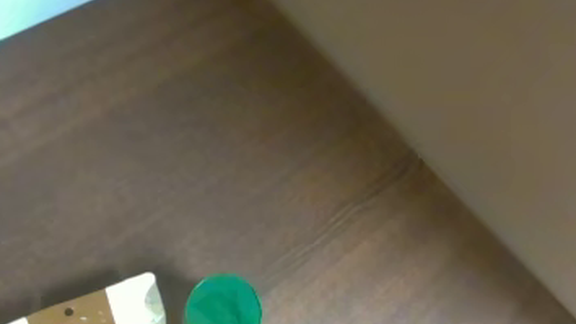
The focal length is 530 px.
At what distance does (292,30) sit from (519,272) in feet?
1.37

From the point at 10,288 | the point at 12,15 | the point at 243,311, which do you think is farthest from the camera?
the point at 12,15

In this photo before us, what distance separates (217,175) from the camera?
0.59 metres

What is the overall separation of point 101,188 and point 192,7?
0.28 m

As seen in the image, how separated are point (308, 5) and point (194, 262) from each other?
0.36 metres

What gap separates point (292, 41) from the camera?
71.3cm

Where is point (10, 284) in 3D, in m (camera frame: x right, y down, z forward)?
(-0.266, 0.117, 0.487)

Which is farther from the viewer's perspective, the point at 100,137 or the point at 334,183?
the point at 334,183

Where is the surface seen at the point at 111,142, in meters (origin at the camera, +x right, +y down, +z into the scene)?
(-0.198, -0.022, 0.581)

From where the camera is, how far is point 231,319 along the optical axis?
44.4cm

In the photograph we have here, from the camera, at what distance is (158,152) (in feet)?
1.93

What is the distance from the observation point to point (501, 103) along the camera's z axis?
0.55 metres

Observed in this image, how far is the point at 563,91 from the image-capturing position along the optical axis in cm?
49.8

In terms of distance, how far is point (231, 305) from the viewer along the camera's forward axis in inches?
17.68

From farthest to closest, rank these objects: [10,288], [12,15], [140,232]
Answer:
[12,15], [140,232], [10,288]

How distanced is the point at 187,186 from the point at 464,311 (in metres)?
0.34

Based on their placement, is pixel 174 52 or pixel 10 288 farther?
pixel 174 52

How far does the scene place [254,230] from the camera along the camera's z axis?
0.58m

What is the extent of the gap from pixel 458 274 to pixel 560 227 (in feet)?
0.39

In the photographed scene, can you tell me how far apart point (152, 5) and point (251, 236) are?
33.6 cm

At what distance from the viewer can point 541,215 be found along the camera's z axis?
586 millimetres

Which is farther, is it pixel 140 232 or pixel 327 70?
pixel 327 70

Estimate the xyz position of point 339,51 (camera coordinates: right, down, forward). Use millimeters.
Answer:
(65, -143, 692)
